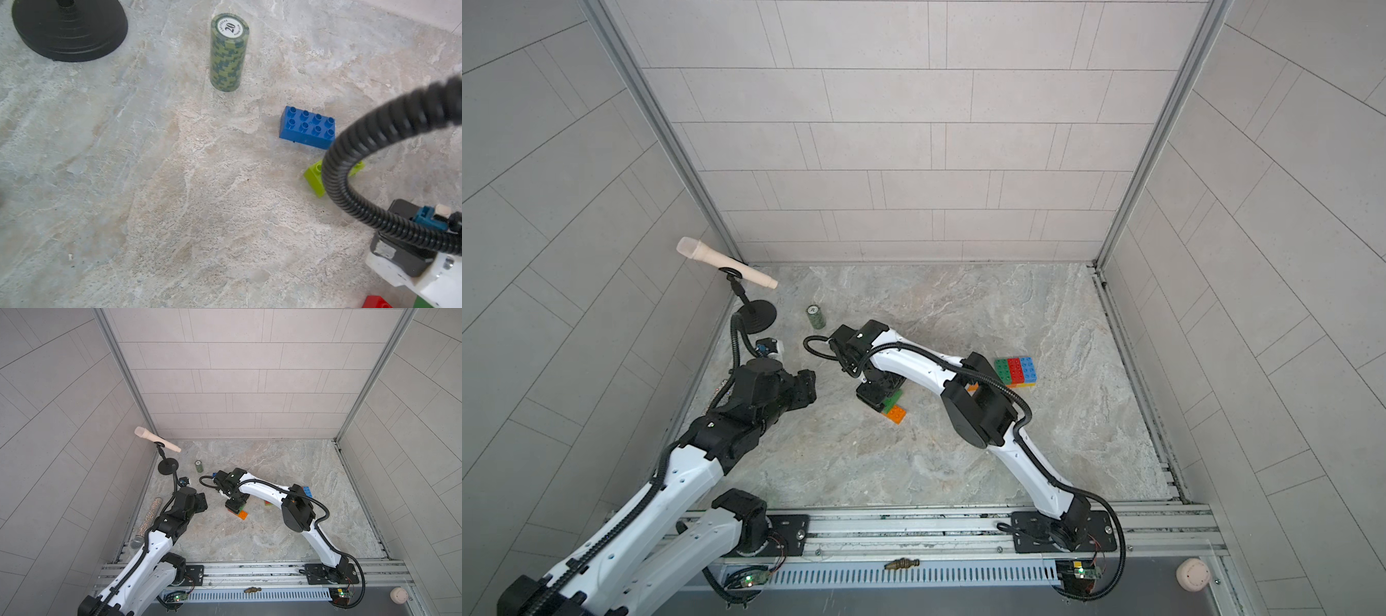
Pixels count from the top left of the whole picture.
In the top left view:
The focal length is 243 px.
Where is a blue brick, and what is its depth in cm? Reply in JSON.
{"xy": [309, 127], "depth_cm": 27.8}
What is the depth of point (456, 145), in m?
0.344
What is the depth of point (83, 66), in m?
0.271
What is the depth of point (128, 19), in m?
0.307
